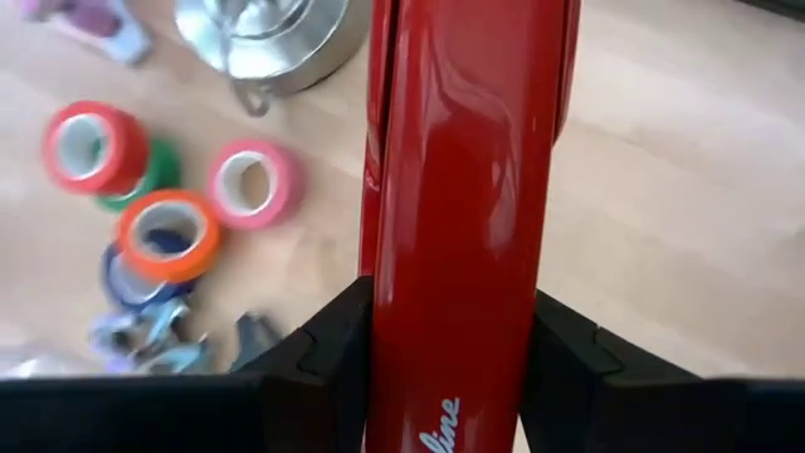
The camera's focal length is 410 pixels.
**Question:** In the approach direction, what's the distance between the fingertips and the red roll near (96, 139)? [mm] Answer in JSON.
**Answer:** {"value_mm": 186}

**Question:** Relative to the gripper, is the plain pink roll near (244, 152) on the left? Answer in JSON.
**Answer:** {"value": true}

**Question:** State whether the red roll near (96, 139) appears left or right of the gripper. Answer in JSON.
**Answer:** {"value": "left"}

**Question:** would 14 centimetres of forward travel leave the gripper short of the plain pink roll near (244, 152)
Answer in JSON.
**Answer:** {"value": true}

